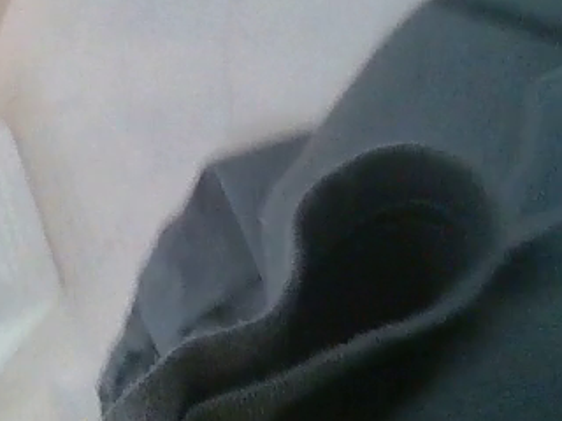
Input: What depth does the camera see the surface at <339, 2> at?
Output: About 35.8 cm.
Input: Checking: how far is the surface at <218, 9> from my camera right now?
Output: 42.5 cm.
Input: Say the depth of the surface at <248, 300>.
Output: It's about 39.1 cm away.
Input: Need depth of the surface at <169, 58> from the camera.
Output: 46.6 cm.
